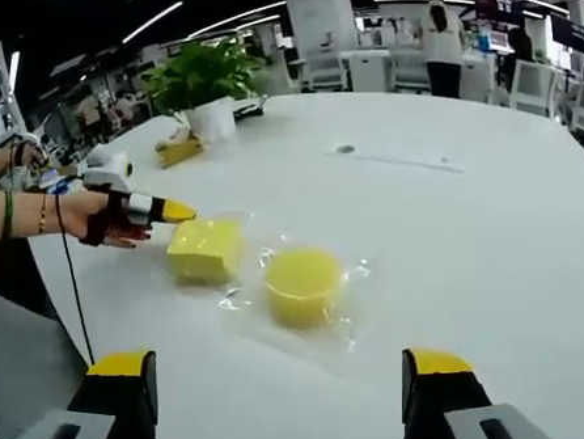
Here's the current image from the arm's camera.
**Camera-to-square yellow block at pixel column 206, row 248 range in millimeters?**
327

**I need to know which is nearer the camera, the table at pixel column 486, row 237 or the plant at pixel column 200, row 70.**
table

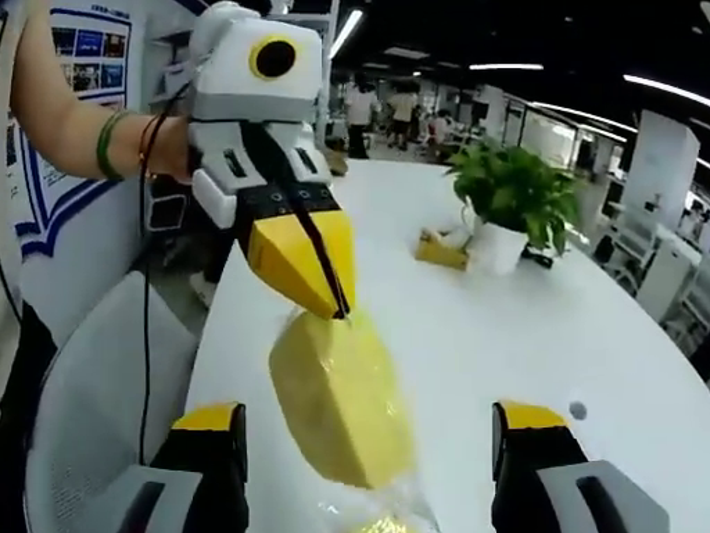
**Camera-to-tabletop at pixel column 533, row 339 range in millimeters?**
489

**I need to know which is nearer the camera, the point at column 437, row 276 or the point at column 465, row 99.**
point at column 437, row 276

